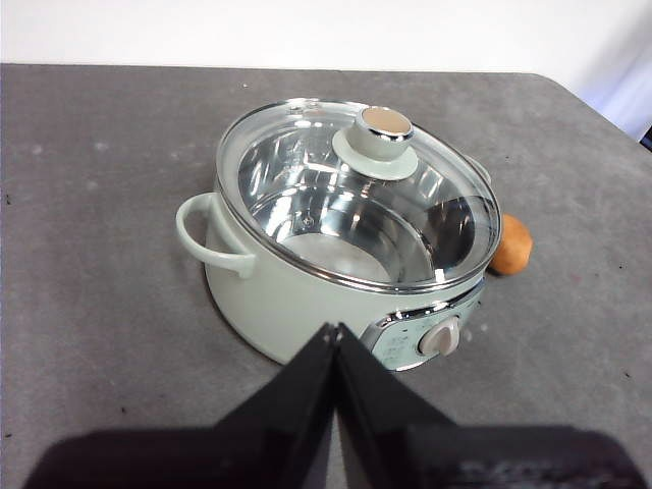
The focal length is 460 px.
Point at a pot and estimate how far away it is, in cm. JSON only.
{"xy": [307, 295], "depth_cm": 31.3}
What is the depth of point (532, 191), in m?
0.704
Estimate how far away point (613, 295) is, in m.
0.573
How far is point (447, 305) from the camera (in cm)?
33.1
